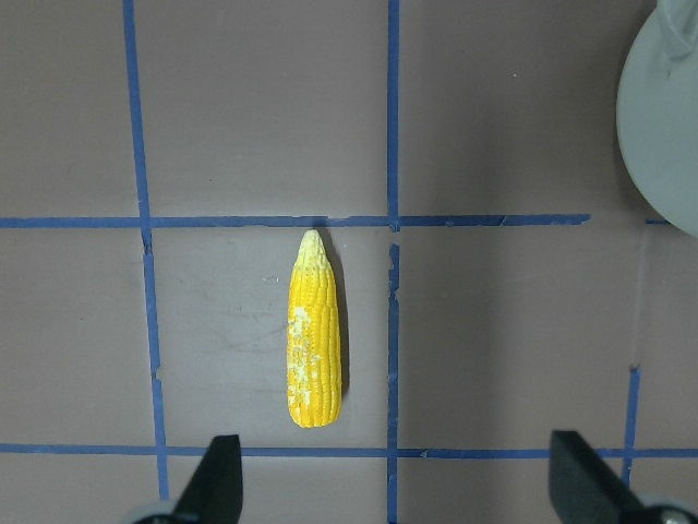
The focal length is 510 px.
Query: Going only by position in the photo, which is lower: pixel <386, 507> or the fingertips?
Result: pixel <386, 507>
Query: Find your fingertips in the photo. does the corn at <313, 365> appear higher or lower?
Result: higher
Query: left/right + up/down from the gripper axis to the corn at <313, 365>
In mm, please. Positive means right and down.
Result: (-49, 67)
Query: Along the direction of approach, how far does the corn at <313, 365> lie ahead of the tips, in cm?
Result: 28.9
